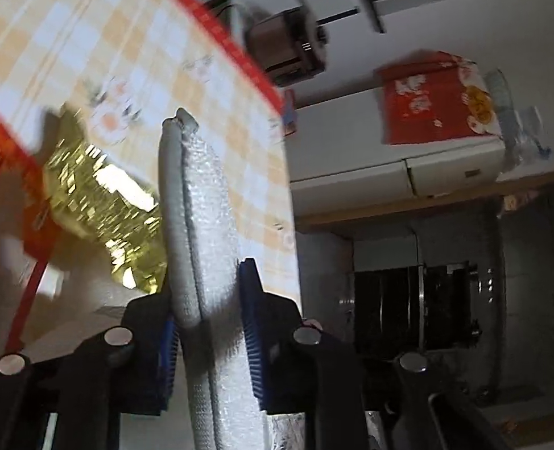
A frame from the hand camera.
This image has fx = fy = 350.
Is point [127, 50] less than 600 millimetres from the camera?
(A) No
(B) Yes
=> B
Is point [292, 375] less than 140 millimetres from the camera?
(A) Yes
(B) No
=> A
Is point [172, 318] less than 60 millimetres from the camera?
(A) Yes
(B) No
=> B
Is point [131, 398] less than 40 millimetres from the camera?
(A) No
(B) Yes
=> A
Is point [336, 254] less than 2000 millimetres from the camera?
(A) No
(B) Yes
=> A
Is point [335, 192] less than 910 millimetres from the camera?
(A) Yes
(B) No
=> B
